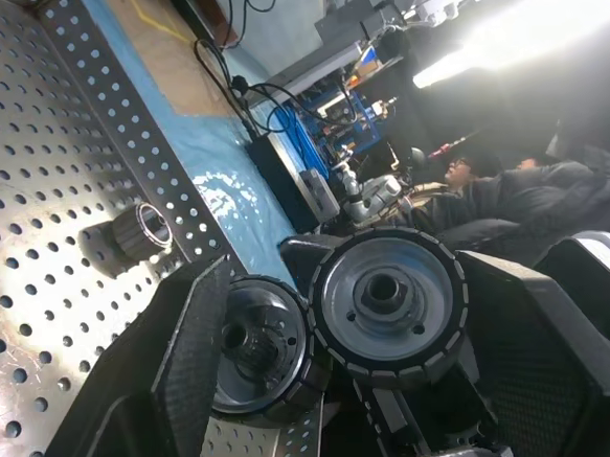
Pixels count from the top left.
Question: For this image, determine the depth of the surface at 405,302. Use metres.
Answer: Around 0.094 m

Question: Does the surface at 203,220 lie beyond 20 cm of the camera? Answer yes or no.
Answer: Yes

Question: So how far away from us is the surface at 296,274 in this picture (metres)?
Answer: Around 0.147 m

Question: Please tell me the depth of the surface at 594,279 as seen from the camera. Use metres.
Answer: Around 0.148 m

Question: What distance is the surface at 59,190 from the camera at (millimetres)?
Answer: Around 234 mm

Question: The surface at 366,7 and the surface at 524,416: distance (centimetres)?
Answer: Around 99.1 cm

